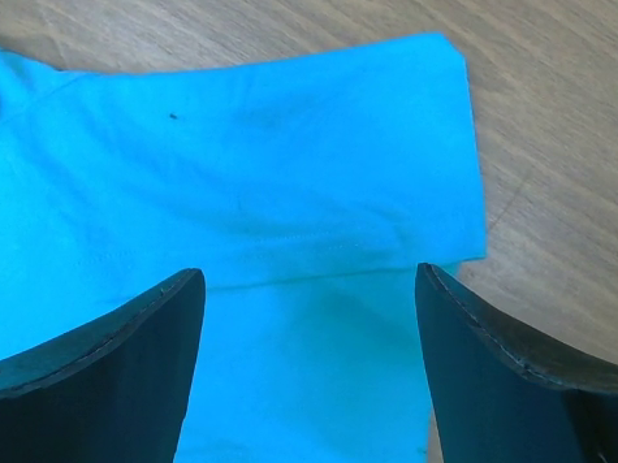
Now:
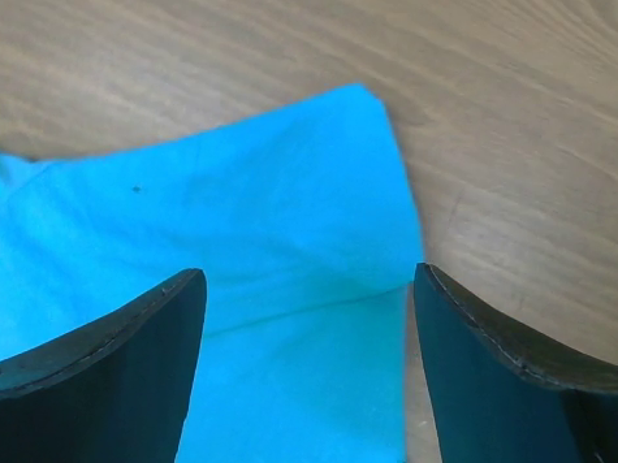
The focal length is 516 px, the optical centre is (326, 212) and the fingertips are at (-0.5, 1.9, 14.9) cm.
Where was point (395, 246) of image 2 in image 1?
[454, 218]
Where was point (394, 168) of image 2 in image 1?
[465, 134]
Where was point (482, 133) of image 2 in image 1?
[563, 109]
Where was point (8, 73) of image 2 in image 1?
out of view
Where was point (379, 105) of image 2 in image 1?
[460, 61]
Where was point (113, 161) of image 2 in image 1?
[151, 83]
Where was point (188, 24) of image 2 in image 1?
out of view
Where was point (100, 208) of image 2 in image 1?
[129, 132]
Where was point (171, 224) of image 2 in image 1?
[205, 160]
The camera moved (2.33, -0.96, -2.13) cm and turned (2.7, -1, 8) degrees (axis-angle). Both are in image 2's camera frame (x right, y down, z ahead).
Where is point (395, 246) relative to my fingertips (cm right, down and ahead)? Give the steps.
In image 1: (454, 218)
Lens distortion: small
Without the rotation = (454, 218) rotated by (-2.7, 1, -8) degrees = (465, 224)
Shift in x = 465 - 395 = 70 px
Pixels from centre = 465 - 326 = 139 px
Depth = (focal length * move right - pixels from centre * move ahead) / shift = (516 * 2.33 - 139 * (-2.13)) / 70 = (1202.28 - (-296.07)) / 70 = 1498.35 / 70 = 21.4 cm
Right of the camera = (x - centre x) * depth / focal length = (395 - 326) * 21.4 / 516 = 2.9 cm
Down from the camera = (y - centre y) * depth / focal length = (246 - 212) * 21.4 / 516 = 1.4 cm
From the fingertips = (right, down, depth) - fingertips = (2.9, 1.4, 21.4) - (-0.5, 1.9, 14.9) = (3.4, -0.5, 6.5) cm
Between the fingers? no
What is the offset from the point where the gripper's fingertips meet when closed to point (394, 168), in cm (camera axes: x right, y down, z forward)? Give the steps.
In image 1: (465, 134)
Lens distortion: small
Without the rotation = (465, 134) rotated by (-2.7, 1, -8) degrees = (463, 139)
Shift in x = 463 - 394 = 69 px
Pixels from centre = 463 - 326 = 137 px
Depth = (focal length * move right - pixels from centre * move ahead) / shift = (516 * 2.33 - 137 * (-2.13)) / 69 = (1202.28 - (-291.81)) / 69 = 1494.09 / 69 = 21.7 cm
Right of the camera = (x - centre x) * depth / focal length = (394 - 326) * 21.7 / 516 = 2.9 cm
Down from the camera = (y - centre y) * depth / focal length = (168 - 212) * 21.7 / 516 = -1.9 cm
From the fingertips = (right, down, depth) - fingertips = (2.9, -1.9, 21.7) - (-0.5, 1.9, 14.9) = (3.4, -3.8, 6.8) cm
Between the fingers? no
